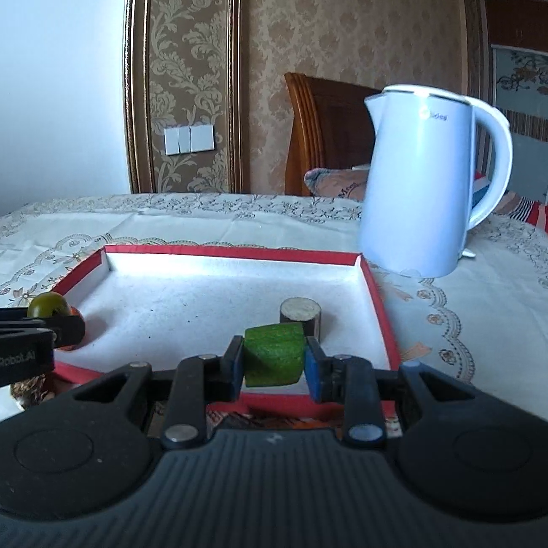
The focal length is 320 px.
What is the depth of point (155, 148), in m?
0.944
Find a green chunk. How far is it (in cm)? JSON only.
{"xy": [272, 349], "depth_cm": 13.0}
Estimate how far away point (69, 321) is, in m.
0.165
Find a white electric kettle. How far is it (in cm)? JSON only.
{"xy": [417, 216], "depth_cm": 35.3}
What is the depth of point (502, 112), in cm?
246.3
